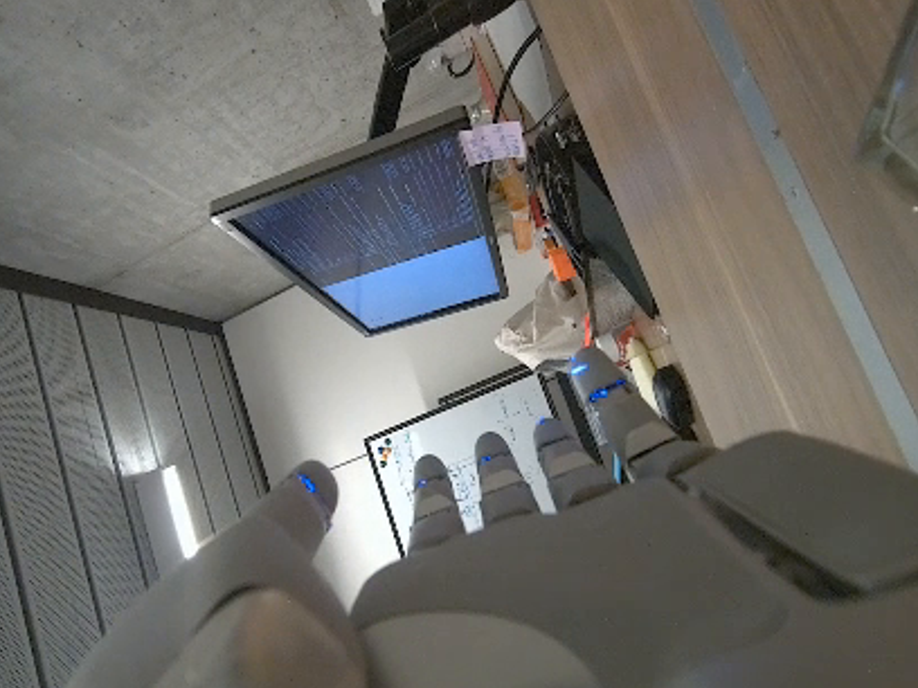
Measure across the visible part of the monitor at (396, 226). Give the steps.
True span: about 35.9 cm
Endpoints: (274, 262), (488, 200)
Span in the image = sqrt((488 - 274)^2 + (262 - 200)^2) = 223 px
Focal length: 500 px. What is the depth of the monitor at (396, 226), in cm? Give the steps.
Depth = focal length * true span / span in the image = 500 * 35.9 / 223 = 80.5 cm
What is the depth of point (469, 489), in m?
2.011
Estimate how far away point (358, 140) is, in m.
1.713
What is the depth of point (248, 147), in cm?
153.9
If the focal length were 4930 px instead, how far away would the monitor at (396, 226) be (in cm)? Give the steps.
Depth = focal length * true span / span in the image = 4930 * 35.9 / 223 = 793.7 cm
